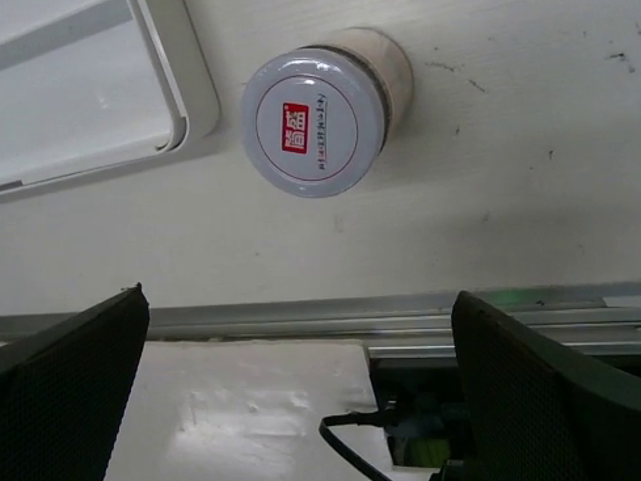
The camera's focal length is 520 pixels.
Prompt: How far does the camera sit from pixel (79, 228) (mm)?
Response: Approximately 408 mm.

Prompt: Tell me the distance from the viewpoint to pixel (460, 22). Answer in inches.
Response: Pixel (460, 22) sits about 10.3 in away.

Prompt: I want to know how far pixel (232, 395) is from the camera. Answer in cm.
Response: I'd say 43.6 cm.

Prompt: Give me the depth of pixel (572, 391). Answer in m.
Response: 0.078 m, roughly.

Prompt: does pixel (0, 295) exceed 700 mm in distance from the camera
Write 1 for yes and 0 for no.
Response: 0

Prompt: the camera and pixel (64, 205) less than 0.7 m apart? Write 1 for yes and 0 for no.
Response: 1

